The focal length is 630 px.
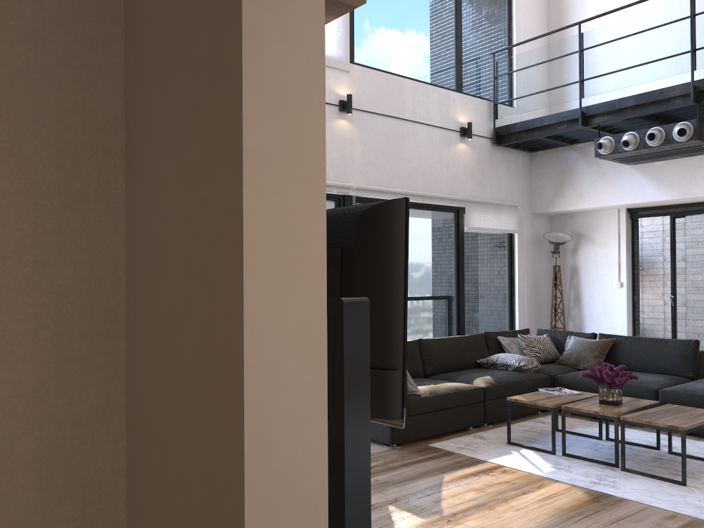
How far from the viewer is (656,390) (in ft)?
17.0

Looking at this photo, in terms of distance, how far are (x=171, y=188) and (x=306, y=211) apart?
24 cm

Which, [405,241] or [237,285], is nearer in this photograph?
[237,285]

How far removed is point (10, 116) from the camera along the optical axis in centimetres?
97

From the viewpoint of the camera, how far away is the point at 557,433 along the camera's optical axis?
505cm

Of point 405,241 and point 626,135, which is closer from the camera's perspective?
point 405,241

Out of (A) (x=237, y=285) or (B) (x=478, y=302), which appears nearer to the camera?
(A) (x=237, y=285)

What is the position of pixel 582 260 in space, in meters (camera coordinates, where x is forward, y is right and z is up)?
(7.74, 2.80, 0.04)

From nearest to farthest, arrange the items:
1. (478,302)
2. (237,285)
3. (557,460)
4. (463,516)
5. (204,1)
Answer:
(237,285)
(204,1)
(463,516)
(557,460)
(478,302)

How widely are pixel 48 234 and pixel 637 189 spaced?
6.85m

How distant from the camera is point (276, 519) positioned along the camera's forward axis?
790 mm

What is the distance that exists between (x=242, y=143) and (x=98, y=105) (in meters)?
0.42

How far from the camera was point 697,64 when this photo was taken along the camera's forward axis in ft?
18.6

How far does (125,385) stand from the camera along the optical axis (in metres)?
1.07

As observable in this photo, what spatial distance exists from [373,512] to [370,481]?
215 cm

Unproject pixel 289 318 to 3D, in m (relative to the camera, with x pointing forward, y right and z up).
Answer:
(0.81, -0.08, -0.07)

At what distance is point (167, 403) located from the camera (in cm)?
94

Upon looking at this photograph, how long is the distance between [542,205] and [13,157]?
733 cm

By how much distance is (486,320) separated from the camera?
7.38 meters

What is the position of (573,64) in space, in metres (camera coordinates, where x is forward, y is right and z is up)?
(6.60, 2.29, 2.07)

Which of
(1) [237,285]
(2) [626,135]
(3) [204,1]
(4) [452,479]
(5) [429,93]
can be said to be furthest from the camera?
(5) [429,93]

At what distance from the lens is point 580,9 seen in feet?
25.6

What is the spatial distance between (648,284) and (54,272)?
10714 millimetres
